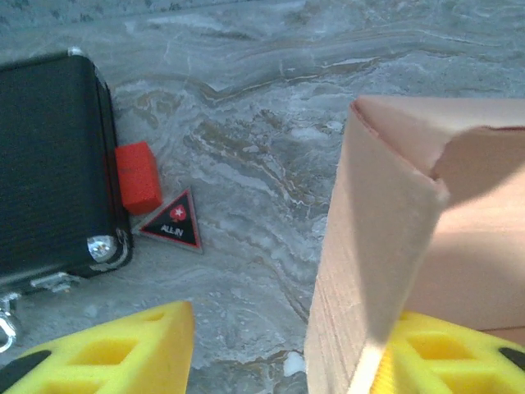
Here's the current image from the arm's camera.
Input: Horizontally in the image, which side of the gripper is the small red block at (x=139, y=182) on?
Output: left
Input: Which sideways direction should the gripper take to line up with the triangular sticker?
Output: left
